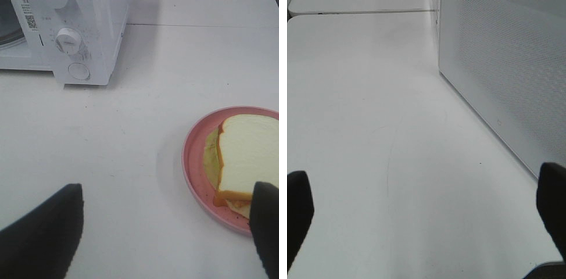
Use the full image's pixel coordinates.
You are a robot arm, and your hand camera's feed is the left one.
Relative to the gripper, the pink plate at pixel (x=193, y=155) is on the right.
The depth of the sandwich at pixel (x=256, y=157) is 37.6 cm.
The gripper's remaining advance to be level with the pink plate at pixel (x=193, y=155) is 28.2 cm.
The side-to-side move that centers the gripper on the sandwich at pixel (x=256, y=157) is 12.1 cm right.
